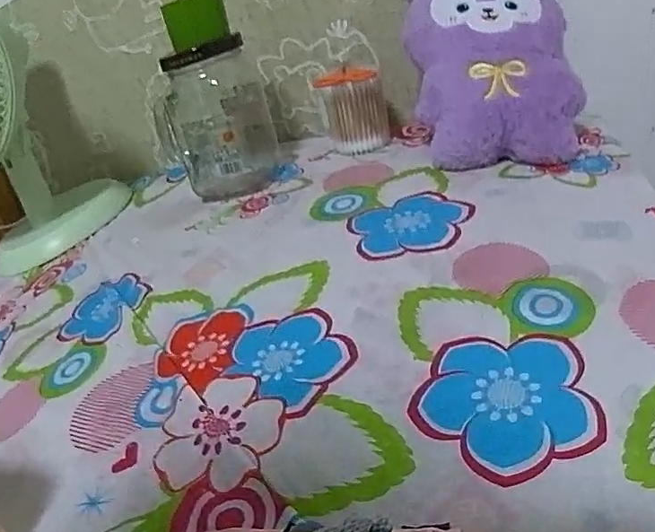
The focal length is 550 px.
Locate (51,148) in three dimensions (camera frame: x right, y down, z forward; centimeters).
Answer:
(-35.4, -17.0, 64.5)

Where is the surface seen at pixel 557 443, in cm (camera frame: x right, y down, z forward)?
(8.6, 6.4, 18.6)

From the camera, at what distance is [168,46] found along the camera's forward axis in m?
0.563

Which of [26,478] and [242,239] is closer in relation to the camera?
[26,478]

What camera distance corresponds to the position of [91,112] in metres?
0.615

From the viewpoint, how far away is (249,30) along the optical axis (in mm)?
545

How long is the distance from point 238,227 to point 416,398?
0.798 ft

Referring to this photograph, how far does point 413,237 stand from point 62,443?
238mm

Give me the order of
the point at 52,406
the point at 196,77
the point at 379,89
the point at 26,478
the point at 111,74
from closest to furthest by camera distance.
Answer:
the point at 26,478 < the point at 52,406 < the point at 196,77 < the point at 379,89 < the point at 111,74

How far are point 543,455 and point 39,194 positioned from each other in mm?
556

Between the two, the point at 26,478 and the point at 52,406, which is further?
the point at 52,406

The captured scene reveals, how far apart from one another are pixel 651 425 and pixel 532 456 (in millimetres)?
52

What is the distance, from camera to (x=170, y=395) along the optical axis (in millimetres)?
269

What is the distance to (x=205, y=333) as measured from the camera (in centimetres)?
30.8

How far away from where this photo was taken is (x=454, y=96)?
412 millimetres

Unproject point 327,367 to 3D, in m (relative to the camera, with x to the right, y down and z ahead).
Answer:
(0.000, 0.047, 0.256)

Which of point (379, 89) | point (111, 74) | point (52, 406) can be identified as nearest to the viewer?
point (52, 406)

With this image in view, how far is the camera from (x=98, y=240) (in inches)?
19.78

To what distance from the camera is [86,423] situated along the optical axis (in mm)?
268

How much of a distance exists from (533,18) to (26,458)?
470 mm

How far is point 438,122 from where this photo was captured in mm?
430

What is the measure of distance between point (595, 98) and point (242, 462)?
0.499m

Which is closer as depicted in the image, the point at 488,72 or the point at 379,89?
the point at 488,72
